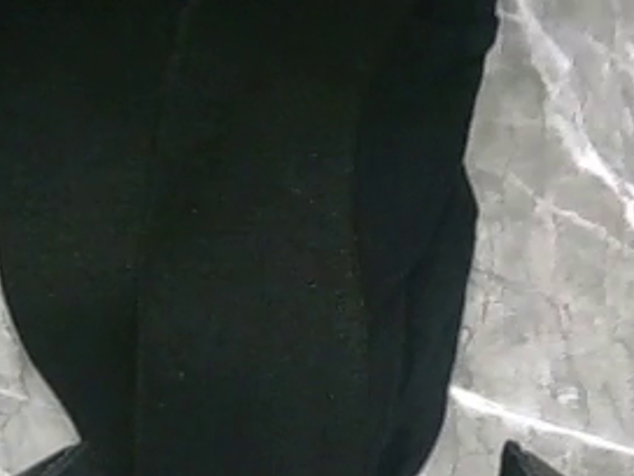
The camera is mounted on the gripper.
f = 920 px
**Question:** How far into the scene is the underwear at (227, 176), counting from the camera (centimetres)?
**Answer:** 17.8 centimeters

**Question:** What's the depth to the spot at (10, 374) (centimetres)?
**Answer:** 18.6 centimeters

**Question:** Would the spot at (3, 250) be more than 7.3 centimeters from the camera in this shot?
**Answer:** yep

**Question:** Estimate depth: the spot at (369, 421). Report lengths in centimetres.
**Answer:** 18.0 centimeters

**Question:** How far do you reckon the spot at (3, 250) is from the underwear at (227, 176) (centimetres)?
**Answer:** 4.5 centimeters

